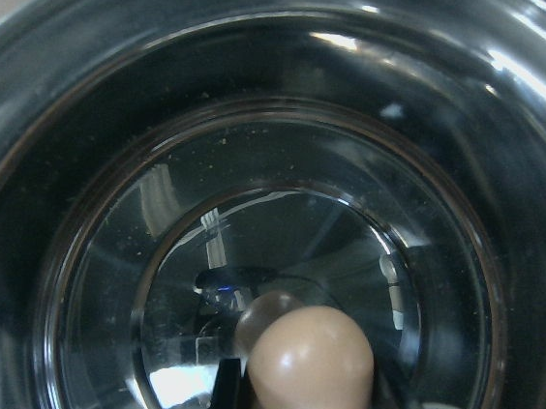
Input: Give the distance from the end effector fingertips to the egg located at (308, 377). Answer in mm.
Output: About 23 mm
